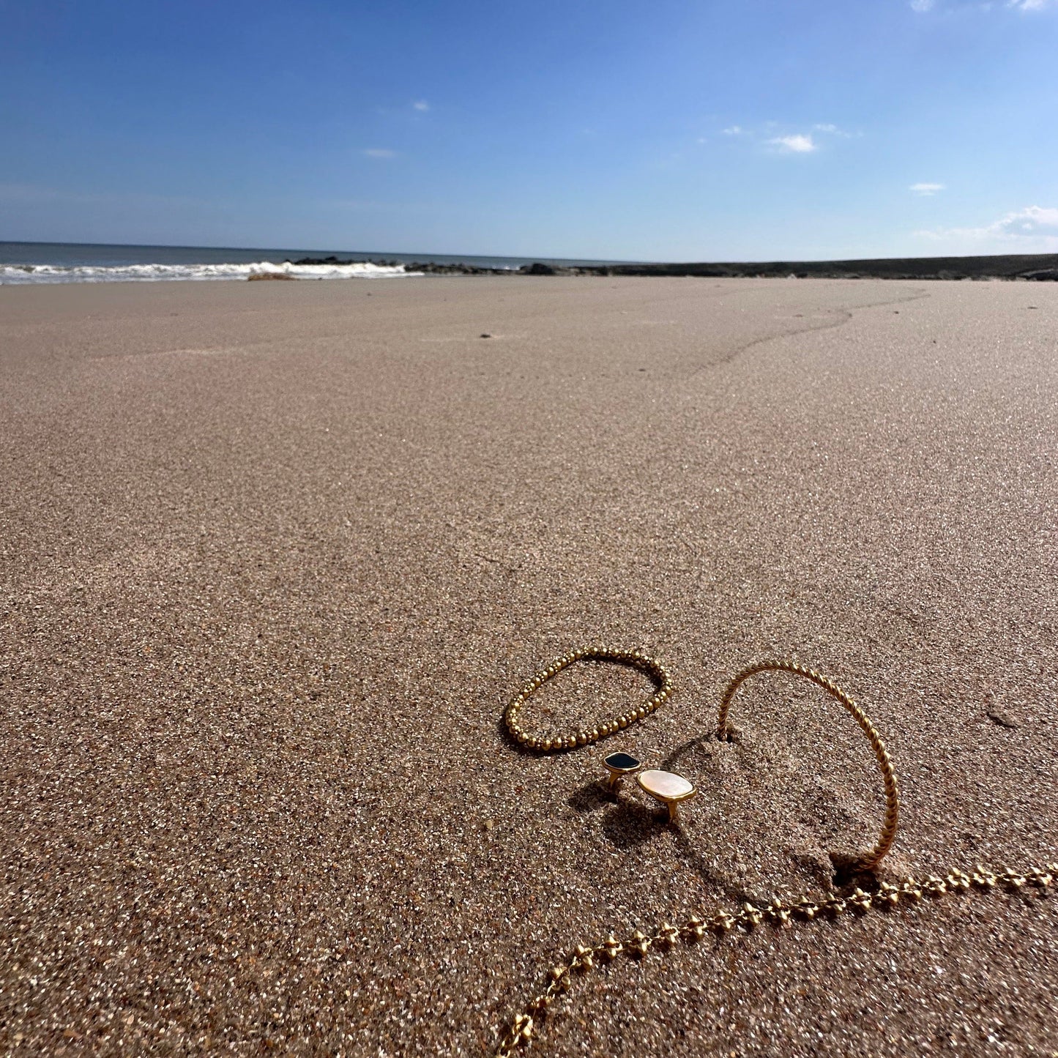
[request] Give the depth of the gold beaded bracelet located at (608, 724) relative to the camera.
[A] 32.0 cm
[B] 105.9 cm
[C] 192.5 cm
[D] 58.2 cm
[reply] A
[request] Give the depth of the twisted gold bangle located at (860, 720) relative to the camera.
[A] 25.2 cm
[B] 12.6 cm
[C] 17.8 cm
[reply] A
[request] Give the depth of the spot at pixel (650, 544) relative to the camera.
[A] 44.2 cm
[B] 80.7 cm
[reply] A
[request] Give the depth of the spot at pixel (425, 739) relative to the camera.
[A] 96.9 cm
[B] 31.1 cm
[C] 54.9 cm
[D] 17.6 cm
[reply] B
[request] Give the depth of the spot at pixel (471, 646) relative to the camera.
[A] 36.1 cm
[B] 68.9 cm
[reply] A
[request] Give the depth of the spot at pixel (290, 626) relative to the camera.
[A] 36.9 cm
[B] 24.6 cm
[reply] A
